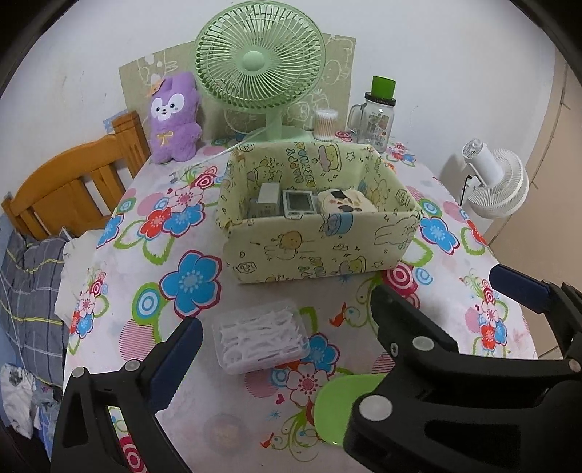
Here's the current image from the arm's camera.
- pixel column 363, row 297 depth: 24.4 centimeters
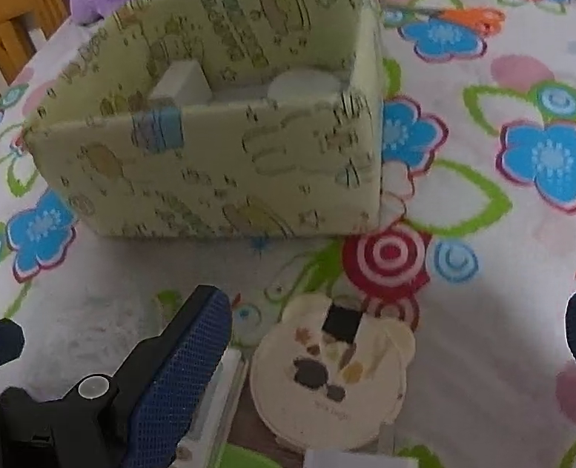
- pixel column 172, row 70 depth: 32.4 centimeters
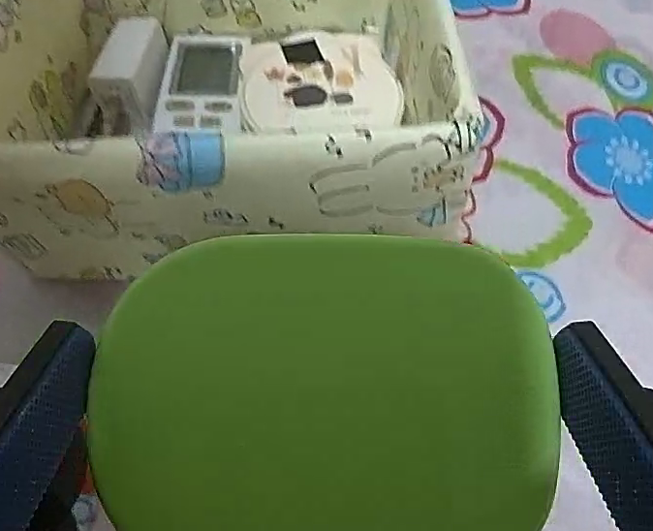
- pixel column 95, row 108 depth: 30.5 centimeters
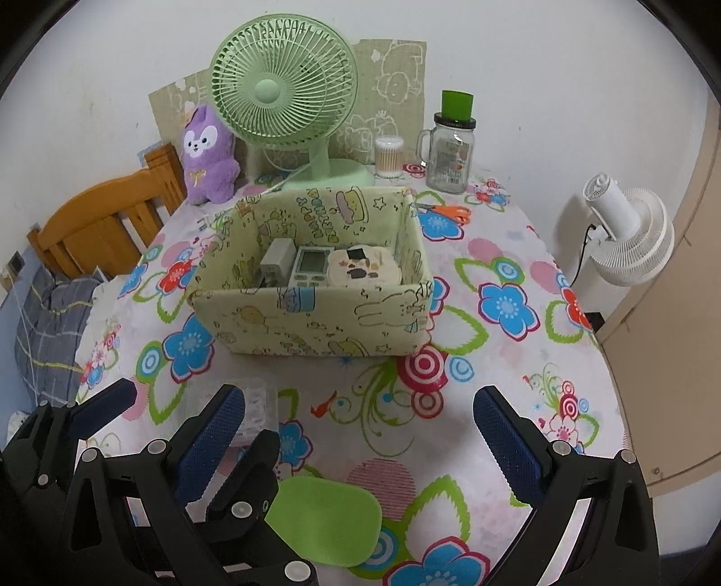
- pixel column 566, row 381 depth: 22.5 centimeters
